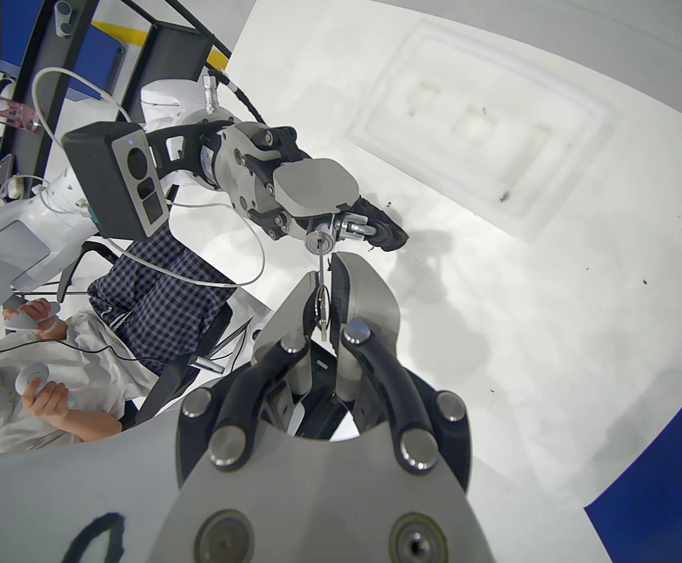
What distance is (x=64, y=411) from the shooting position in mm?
563

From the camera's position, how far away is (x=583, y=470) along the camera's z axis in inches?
13.90

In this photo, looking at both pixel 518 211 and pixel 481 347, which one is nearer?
pixel 518 211

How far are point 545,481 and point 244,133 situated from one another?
0.642 meters

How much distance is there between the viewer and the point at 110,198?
0.146 metres

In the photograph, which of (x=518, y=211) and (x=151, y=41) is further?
(x=151, y=41)

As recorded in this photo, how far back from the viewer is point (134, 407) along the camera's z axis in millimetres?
740

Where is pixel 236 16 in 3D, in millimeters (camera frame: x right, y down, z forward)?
(-486, -1270, 1183)

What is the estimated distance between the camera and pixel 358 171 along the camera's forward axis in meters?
0.458

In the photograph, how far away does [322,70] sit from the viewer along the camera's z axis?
1.503 feet

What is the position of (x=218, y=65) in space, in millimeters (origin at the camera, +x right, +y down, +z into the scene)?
(-551, -979, 1159)

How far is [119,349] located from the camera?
69.0 cm

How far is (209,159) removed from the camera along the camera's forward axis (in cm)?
21.8

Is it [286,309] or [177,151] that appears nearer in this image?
[286,309]

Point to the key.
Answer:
(322, 274)

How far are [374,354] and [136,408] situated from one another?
99.7 centimetres

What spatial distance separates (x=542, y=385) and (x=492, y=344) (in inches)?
3.83

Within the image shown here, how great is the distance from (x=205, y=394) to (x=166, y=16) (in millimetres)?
2114
